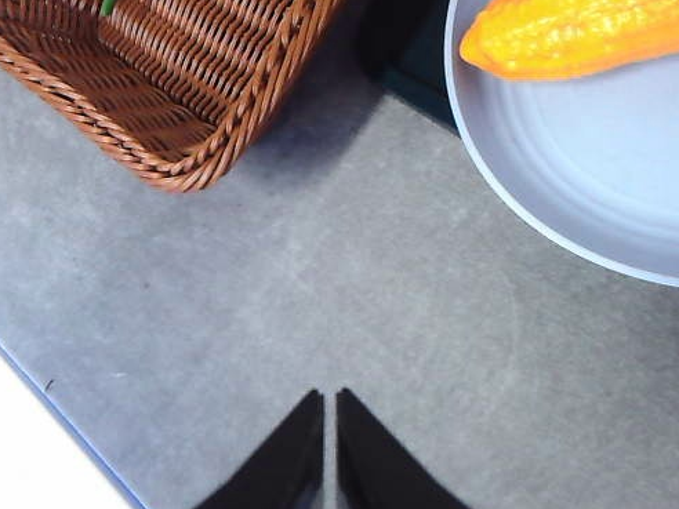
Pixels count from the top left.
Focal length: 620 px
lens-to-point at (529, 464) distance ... 25.7 cm
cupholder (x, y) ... not found
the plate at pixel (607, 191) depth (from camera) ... 25.3 cm
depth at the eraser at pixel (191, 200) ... eraser not found
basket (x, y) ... (173, 53)
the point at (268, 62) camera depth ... 24.7 cm
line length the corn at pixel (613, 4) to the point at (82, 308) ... 30.6 cm
